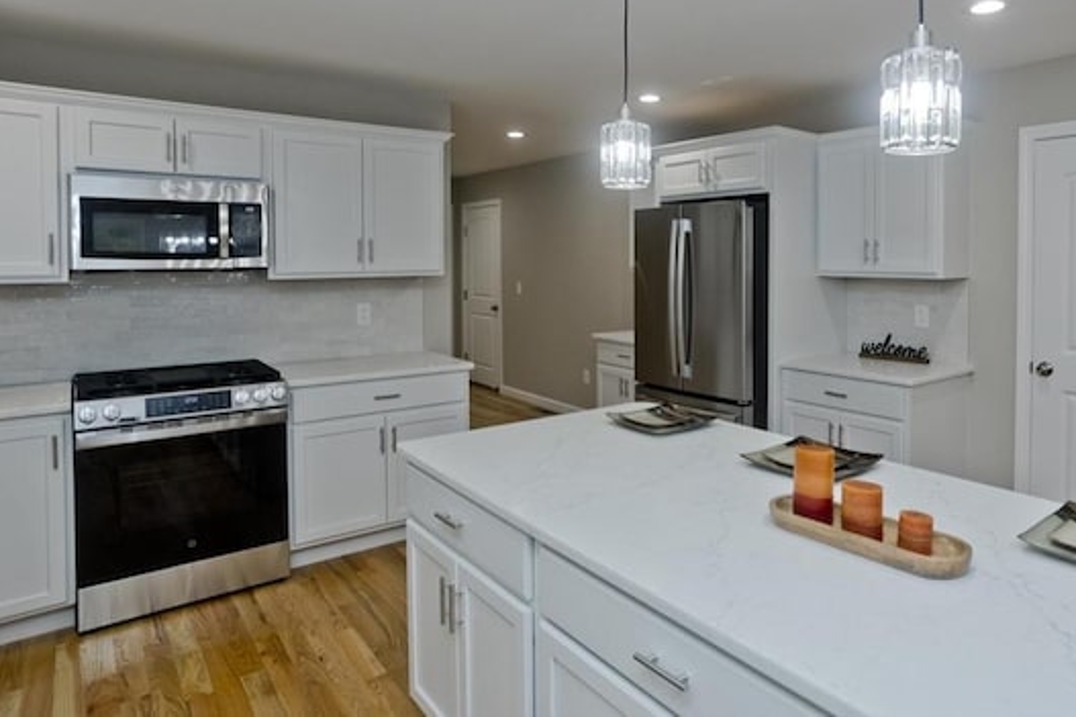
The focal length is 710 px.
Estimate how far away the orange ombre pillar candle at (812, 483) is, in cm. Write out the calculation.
Edge pixels: (814, 443), (811, 519)
True span ≈ 16.0 cm
Span in the image = √((814 − 811)² + (519 − 443)²) = 76 px
Depth = focal length × true span ÷ span in the image = 710 × 16.0 ÷ 76 = 149.5 cm
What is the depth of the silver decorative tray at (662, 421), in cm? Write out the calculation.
Edge pixels: (611, 418), (715, 418)
True span ≈ 34.3 cm
Span in the image = 715 − 611 = 104 px
Depth = focal length × true span ÷ span in the image = 710 × 34.3 ÷ 104 = 234.2 cm
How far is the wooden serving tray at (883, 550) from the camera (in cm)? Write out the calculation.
Edge pixels: (769, 507), (970, 566)
True span ≈ 39.6 cm
Span in the image = √((970 − 769)² + (566 − 507)²) = 209 px
Depth = focal length × true span ÷ span in the image = 710 × 39.6 ÷ 209 = 134.5 cm
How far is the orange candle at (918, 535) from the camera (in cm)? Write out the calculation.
Edge pixels: (917, 510), (918, 554)
True span ≈ 8.2 cm
Span in the image = √((918 − 917)² + (554 − 510)²) = 44 px
Depth = focal length × true span ÷ span in the image = 710 × 8.2 ÷ 44 = 132.3 cm
